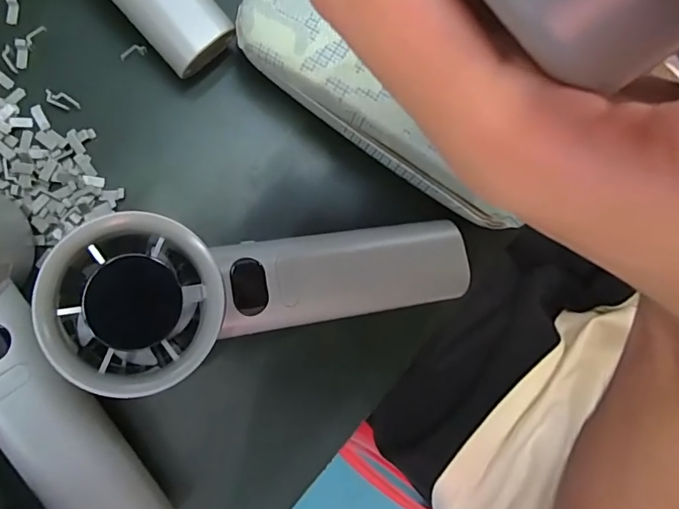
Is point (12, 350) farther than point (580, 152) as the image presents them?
Yes

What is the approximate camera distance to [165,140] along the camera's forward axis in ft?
0.714

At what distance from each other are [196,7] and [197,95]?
0.127ft

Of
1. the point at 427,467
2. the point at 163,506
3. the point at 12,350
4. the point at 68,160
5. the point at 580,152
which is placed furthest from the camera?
the point at 427,467

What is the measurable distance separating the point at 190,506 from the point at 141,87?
0.605 ft

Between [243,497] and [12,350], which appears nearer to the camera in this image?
[12,350]

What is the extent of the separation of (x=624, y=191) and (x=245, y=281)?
0.404 ft

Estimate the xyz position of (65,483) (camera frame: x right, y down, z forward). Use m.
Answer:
(-0.095, 0.079, 0.162)

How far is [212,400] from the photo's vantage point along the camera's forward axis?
21.1cm

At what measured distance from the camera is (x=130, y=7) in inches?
7.68

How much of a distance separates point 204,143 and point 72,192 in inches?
2.47

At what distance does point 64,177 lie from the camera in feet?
0.652

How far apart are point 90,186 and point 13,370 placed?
83 millimetres

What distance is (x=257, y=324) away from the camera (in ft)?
0.593

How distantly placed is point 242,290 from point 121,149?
95mm

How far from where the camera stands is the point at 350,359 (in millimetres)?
218

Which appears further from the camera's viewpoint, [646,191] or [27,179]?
[27,179]

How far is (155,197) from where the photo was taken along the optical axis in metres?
0.210

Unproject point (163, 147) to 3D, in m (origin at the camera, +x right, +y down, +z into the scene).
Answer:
(-0.082, -0.050, 0.217)

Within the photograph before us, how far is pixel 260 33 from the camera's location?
196mm

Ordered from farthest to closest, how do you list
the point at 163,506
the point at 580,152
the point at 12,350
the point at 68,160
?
the point at 68,160 > the point at 163,506 > the point at 12,350 > the point at 580,152

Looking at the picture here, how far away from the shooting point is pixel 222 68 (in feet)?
0.737

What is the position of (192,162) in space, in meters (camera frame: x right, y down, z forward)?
(-0.069, -0.043, 0.219)
